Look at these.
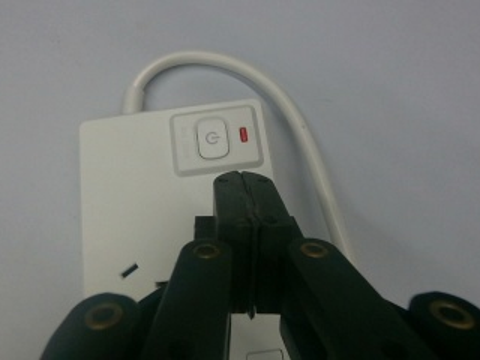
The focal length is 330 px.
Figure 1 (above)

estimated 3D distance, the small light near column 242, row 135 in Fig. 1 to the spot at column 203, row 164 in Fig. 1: 2 cm
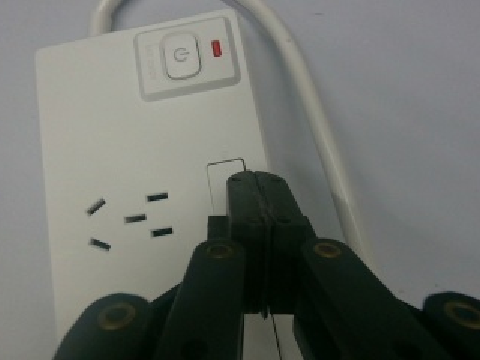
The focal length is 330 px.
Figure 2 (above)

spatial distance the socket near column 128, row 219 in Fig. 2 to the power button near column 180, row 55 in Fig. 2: 6 cm
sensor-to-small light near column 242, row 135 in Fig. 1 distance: 14 cm
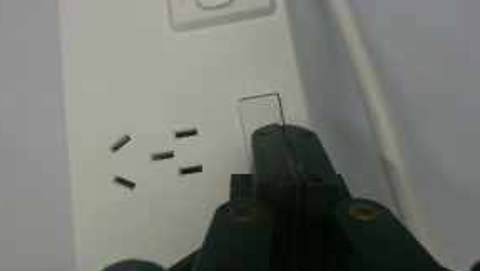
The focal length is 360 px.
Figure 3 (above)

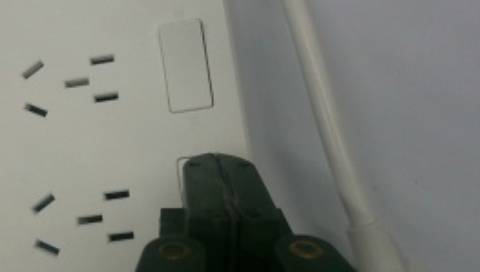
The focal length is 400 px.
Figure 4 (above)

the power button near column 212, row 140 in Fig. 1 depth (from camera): 14 cm
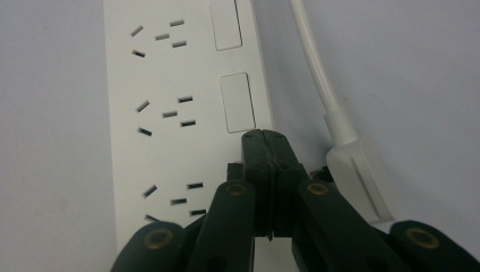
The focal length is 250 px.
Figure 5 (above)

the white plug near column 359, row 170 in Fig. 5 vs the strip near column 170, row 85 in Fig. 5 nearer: the white plug
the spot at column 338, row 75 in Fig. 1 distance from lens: 18 cm
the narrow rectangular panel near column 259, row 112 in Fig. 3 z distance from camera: 12 cm
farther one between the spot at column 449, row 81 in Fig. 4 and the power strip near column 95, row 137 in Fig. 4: the spot at column 449, row 81 in Fig. 4
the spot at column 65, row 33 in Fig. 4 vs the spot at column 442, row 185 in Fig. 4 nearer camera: the spot at column 65, row 33 in Fig. 4
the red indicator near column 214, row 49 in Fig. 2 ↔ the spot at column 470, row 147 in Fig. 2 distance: 11 cm
